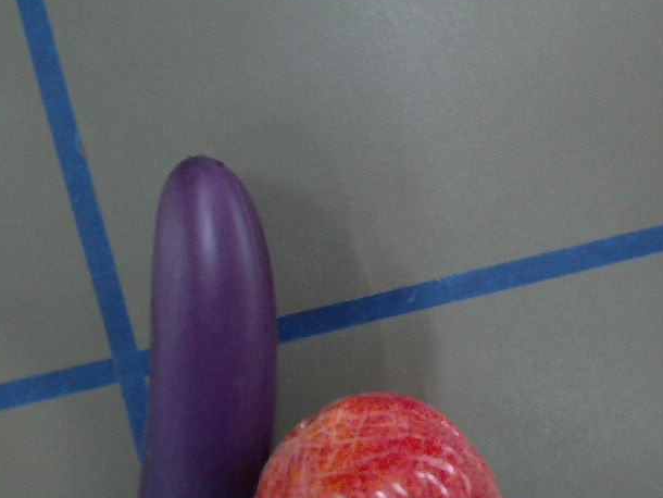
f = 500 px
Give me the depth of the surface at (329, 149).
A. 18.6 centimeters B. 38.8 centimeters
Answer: A
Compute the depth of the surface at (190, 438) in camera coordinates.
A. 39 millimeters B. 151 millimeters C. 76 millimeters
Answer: B
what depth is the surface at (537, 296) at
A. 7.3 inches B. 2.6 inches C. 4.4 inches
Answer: A
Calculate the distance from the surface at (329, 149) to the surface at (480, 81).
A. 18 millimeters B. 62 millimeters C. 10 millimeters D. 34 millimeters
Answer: B
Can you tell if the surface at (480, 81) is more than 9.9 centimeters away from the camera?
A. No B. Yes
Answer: B
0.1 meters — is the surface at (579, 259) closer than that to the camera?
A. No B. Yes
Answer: A
